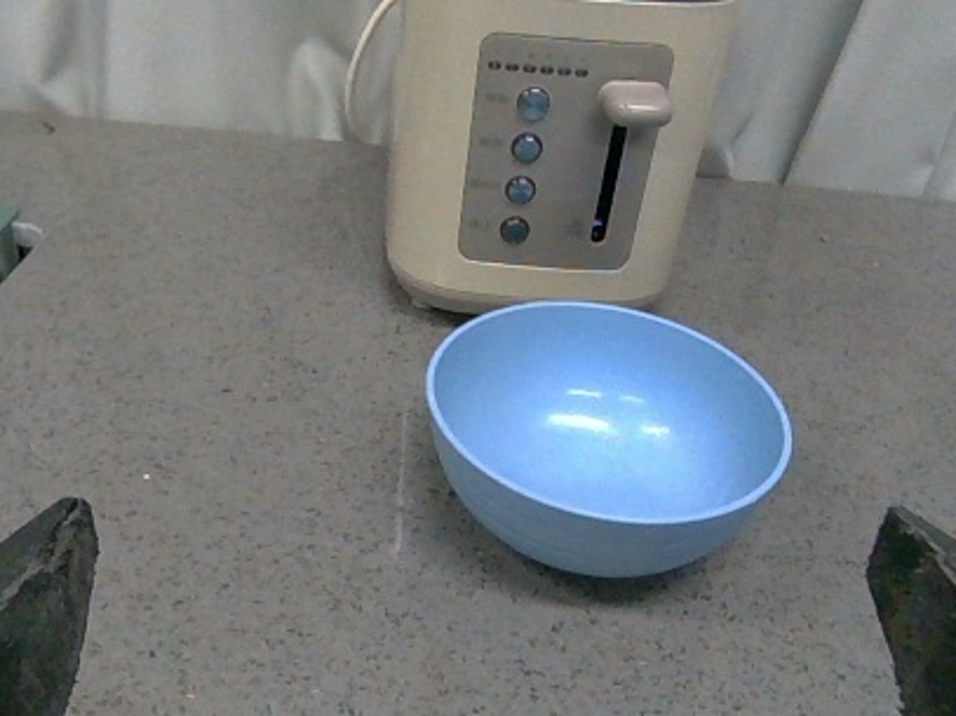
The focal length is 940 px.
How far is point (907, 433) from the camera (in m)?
0.448
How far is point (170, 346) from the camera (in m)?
0.474
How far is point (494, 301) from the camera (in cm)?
48.2
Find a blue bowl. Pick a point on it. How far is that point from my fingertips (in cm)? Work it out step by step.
Where the fingertips would meet: pixel (481, 531), depth ≈ 10.2 cm
Blue bowl: pixel (604, 435), depth ≈ 41.6 cm
Forward = object depth − fingertip depth = 41.6 − 10.2 = 31.4 cm
Right of the fingertips ≈ 8.6 cm
Down from the fingertips ≈ 1.5 cm
Distance = √(forward² + right² + down²) = √(31.4² + 8.6² + 1.5²) = 32.6 cm
